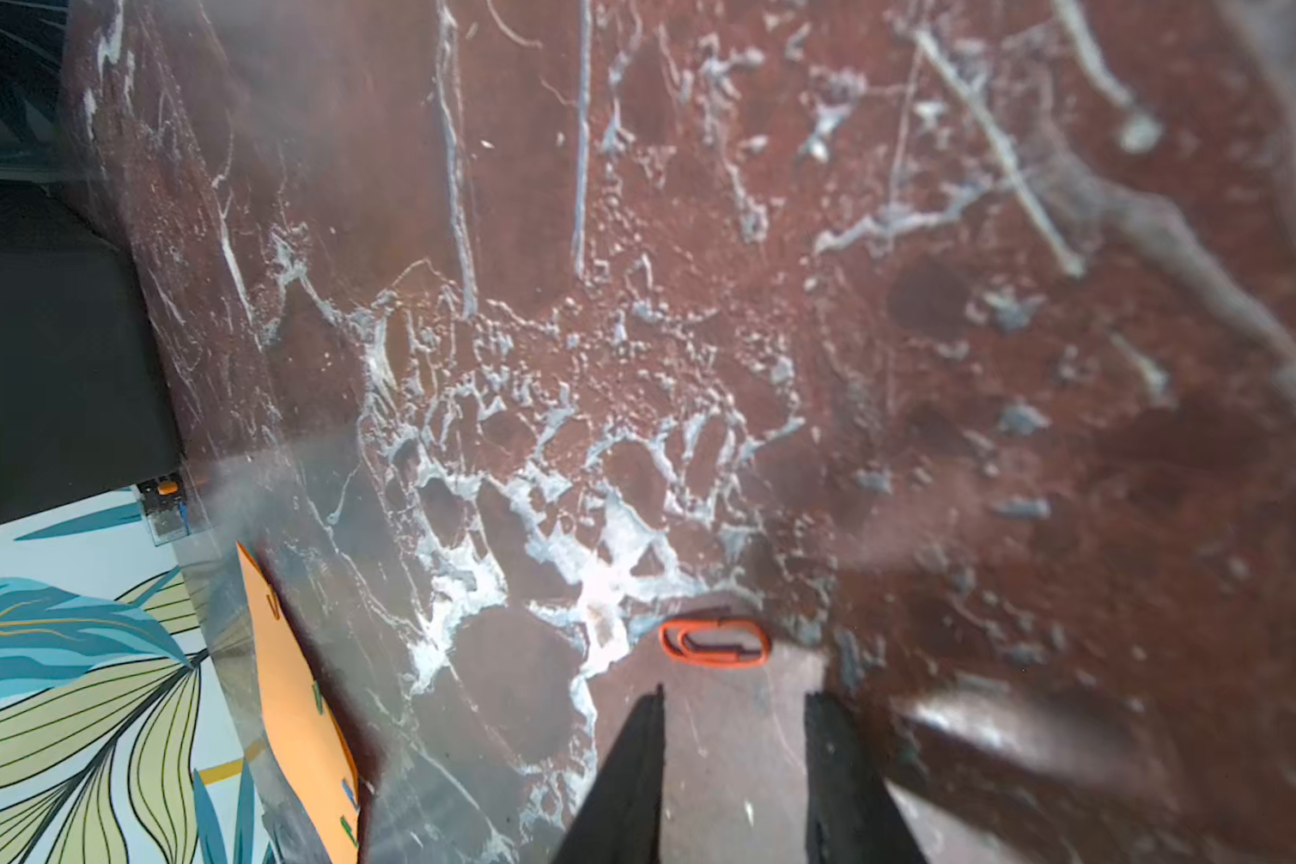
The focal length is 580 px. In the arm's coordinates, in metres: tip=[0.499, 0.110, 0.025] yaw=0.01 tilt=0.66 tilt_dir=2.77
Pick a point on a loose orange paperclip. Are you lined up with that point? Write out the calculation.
Loose orange paperclip: at (714, 641)
Where the gripper would land if lowered straight down: (769, 688)
Error right in the picture ~ -0.012 m
Error up in the picture ~ 0.004 m
Picture right, in the arm's axes = (cos(yaw), sin(yaw)) = (cos(0.01), sin(0.01)) = (1.000, 0.010)
Picture up, in the arm's axes = (-sin(yaw), cos(yaw)) = (-0.010, 1.000)
Move = error right * picture right + error up * picture up = -0.012 * (1.000, 0.010) + 0.004 * (-0.010, 1.000) = (-0.012, 0.004) m
Target = tip + move = (0.499, 0.110) + (-0.012, 0.004) = (0.487, 0.114) m
Distance to move = sqrt((-0.012)**2 + 0.004**2) = 0.013 m
Lined up (within 0.02 m)? 0.013 < 0.02, so yes
